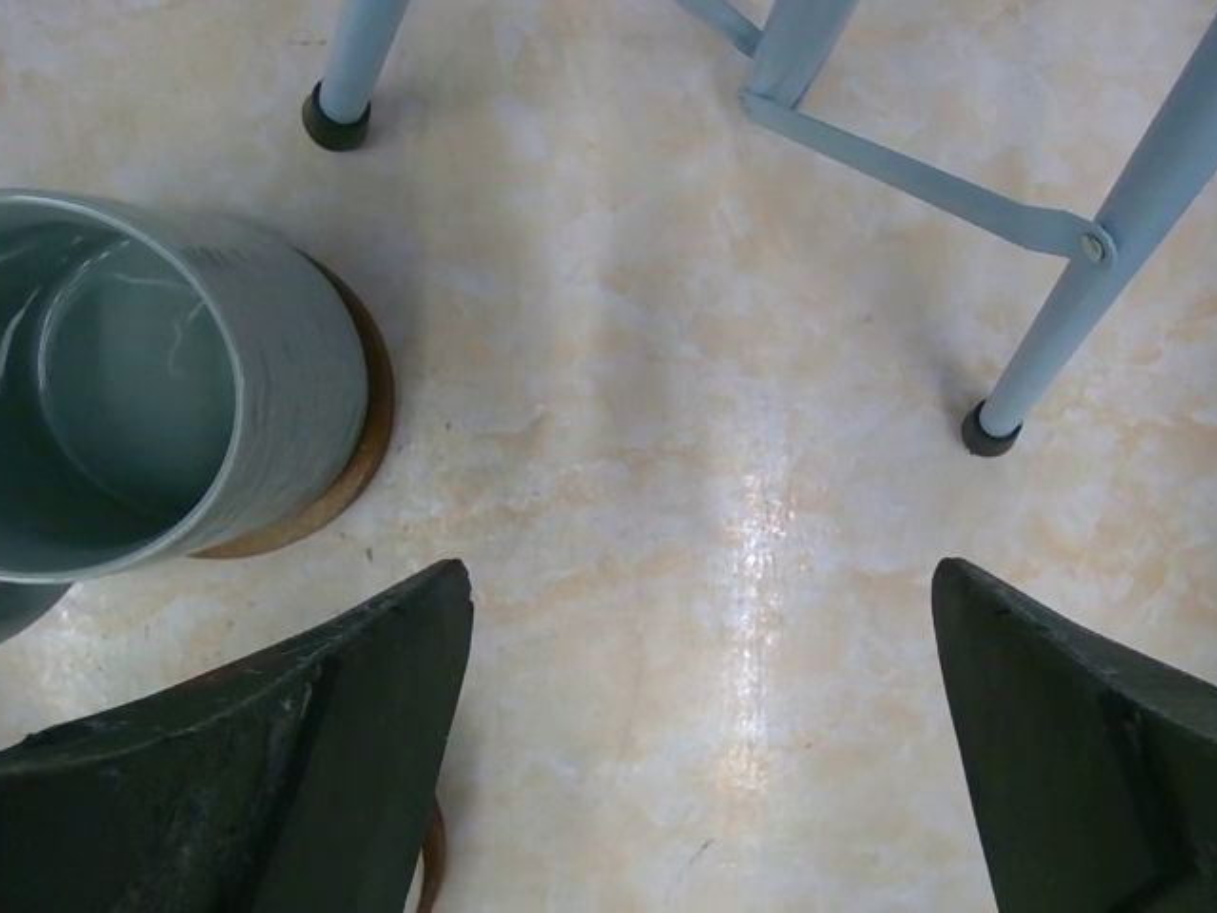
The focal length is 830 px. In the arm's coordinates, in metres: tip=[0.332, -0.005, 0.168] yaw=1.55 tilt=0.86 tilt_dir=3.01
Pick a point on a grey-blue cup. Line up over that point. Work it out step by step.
Grey-blue cup: at (86, 381)
Going straight down, the gripper lands at: (655, 512)
Offset right in the picture ≈ -0.180 m
Offset up in the picture ≈ 0.043 m
Picture right, in the arm's axes = (cos(yaw), sin(yaw)) = (cos(1.55), sin(1.55)) = (0.021, 1.000)
Picture up, in the arm's axes = (-sin(yaw), cos(yaw)) = (-1.000, 0.021)
Move = offset right × picture right + offset up × picture up = -0.180 × (0.021, 1.000) + 0.043 × (-1.000, 0.021) = (-0.047, -0.179) m
Target = tip + move = (0.332, -0.005) + (-0.047, -0.179) = (0.285, -0.184) m
Distance to move = √((-0.047)² + (-0.179)²) = 0.185 m
Lined up before the move (within 0.02 m)? 0.185 ≥ 0.02, so no
